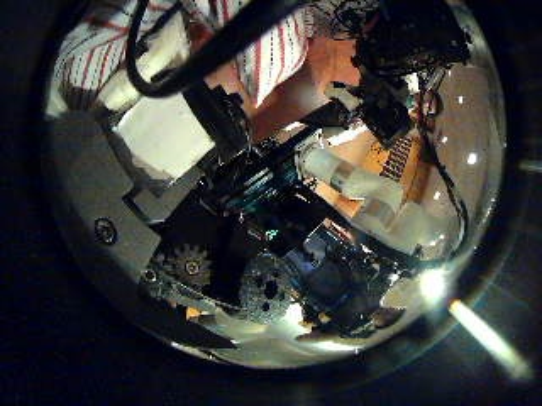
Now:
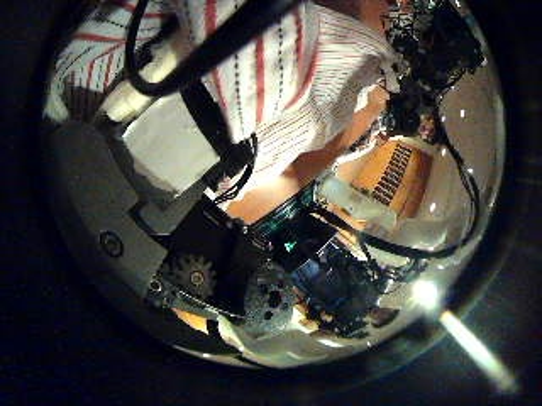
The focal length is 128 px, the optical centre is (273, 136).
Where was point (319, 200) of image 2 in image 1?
[305, 179]
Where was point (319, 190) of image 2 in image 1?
[301, 162]
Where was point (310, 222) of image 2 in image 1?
[297, 206]
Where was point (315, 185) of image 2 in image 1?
[296, 155]
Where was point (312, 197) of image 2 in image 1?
[295, 173]
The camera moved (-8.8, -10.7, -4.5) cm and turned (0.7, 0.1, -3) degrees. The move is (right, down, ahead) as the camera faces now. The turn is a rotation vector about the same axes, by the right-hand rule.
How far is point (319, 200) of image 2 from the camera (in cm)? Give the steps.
In image 1: (305, 179)
Lens distortion: too large to triangulate
Depth by eye: about 52.4 cm
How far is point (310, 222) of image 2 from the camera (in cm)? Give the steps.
In image 1: (297, 206)
Lens distortion: too large to triangulate
Depth by eye: about 49.3 cm
